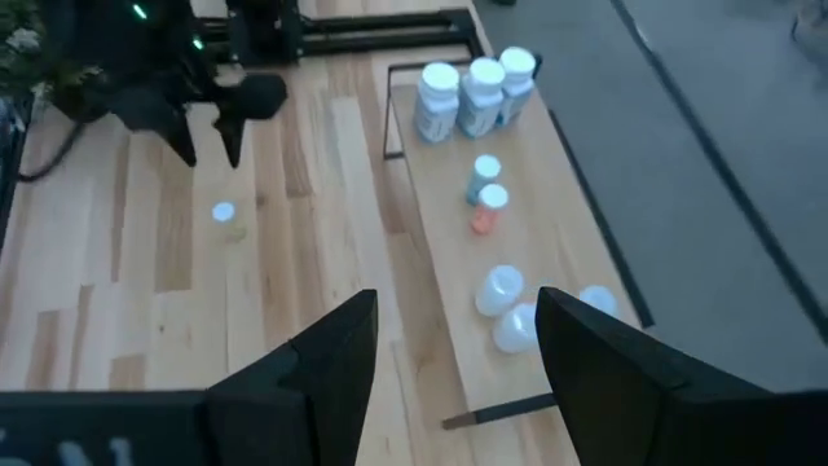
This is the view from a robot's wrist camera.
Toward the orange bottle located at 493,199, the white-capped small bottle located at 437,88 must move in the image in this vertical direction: down.
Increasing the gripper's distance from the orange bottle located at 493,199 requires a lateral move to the left.
